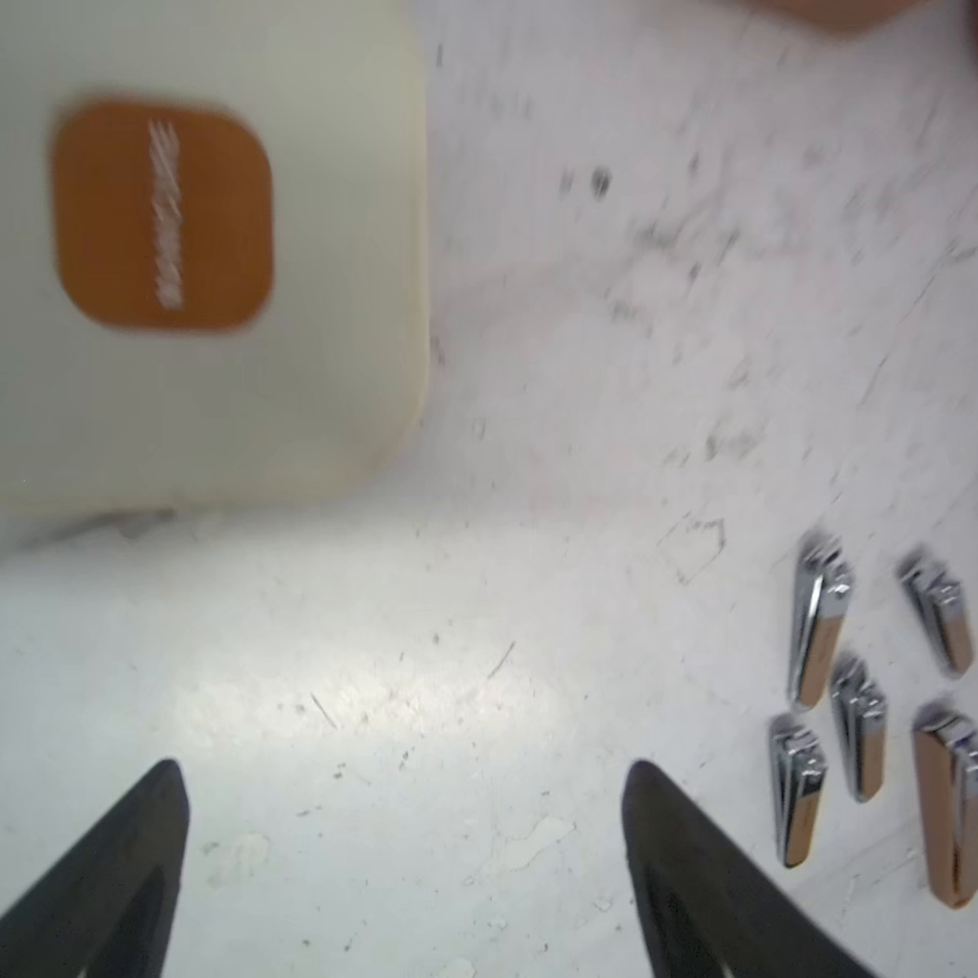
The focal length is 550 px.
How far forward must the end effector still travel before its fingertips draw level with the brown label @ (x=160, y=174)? 5.7 cm
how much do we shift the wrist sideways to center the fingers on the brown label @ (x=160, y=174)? left 4.9 cm
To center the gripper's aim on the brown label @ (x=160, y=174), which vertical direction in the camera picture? up
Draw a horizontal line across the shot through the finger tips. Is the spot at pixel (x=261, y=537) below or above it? above
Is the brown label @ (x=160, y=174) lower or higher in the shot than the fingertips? higher
